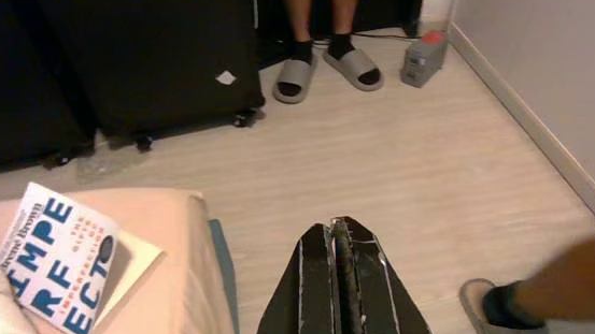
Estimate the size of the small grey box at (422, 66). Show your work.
True span ~ 17.8 cm
Endpoints: (418, 86), (430, 31)
Span in the image = sqrt((430 - 418)**2 + (86 - 31)**2) = 56 px
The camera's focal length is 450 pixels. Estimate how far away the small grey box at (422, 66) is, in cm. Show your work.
Distance = focal length * true span / span in the image = 450 * 17.8 / 56 = 143.0 cm
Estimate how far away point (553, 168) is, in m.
1.195
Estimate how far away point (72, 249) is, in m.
0.546
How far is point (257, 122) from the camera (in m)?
1.377
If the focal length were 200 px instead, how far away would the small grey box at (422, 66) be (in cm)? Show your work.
Distance = focal length * true span / span in the image = 200 * 17.8 / 56 = 63.6 cm
